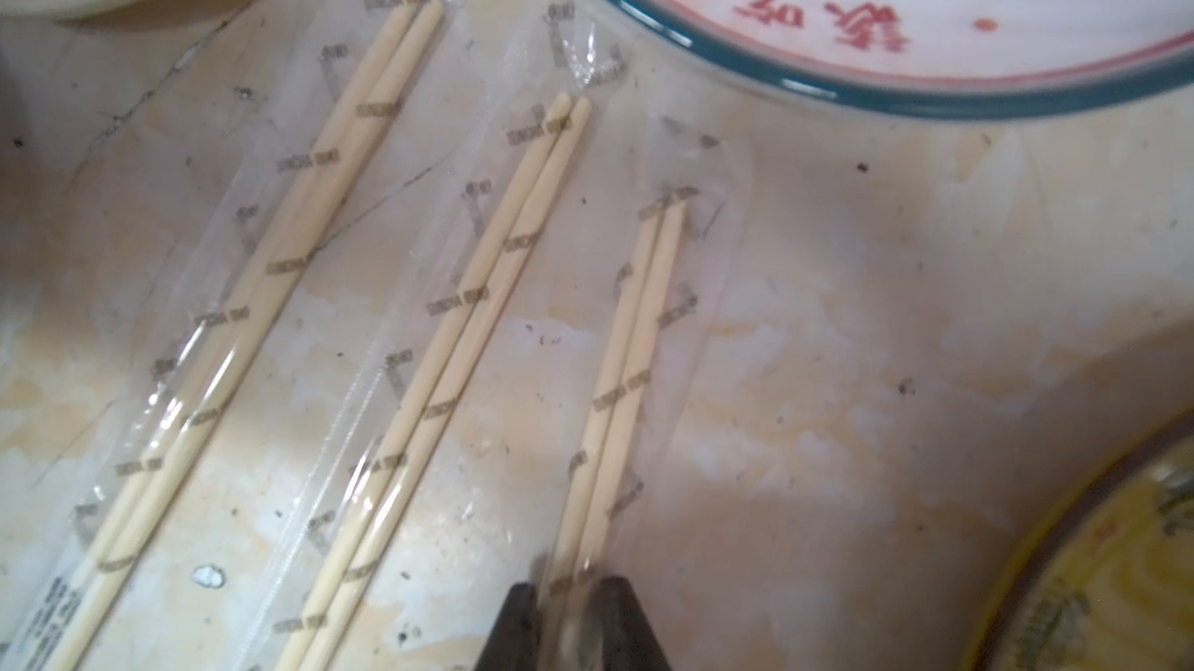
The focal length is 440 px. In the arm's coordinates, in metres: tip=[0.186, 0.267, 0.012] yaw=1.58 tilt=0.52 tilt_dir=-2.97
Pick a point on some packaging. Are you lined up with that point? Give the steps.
Packaging: at (470, 542)
Going straight down, the gripper lands at: (568, 615)
Error right in the image ≈ -0.023 m
Error up in the image ≈ 0.013 m
Image right, in the arm's axes = (cos(yaw), sin(yaw)) = (cos(1.58), sin(1.58)) = (-0.009, 1.000)
Image up, in the arm's axes = (-sin(yaw), cos(yaw)) = (-1.000, -0.009)
Move = error right × image right + error up × image up = -0.023 × (-0.009, 1.000) + 0.013 × (-1.000, -0.009) = (-0.013, -0.023) m
New position = tip + move = (0.186, 0.267) + (-0.013, -0.023) = (0.173, 0.244) m
Length of the move = √((-0.013)² + (-0.023)²) = 0.026 m
Lined up (within 0.02 m)? 0.026 ≥ 0.02, so no
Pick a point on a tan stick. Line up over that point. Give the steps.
Tan stick: at (329, 187)
Going straight down, the gripper lands at: (568, 615)
Error right in the image ≈ -0.056 m
Error up in the image ≈ 0.090 m
Image right, in the arm's axes = (cos(yaw), sin(yaw)) = (cos(1.58), sin(1.58)) = (-0.009, 1.000)
Image up, in the arm's axes = (-sin(yaw), cos(yaw)) = (-1.000, -0.009)
Move = error right × image right + error up × image up = -0.056 × (-0.009, 1.000) + 0.090 × (-1.000, -0.009) = (-0.089, -0.057) m
New position = tip + move = (0.186, 0.267) + (-0.089, -0.057) = (0.097, 0.210) m
Length of the move = √((-0.089)² + (-0.057)²) = 0.106 m
Lined up to begin with (within 0.02 m)? 0.106 ≥ 0.02, so no
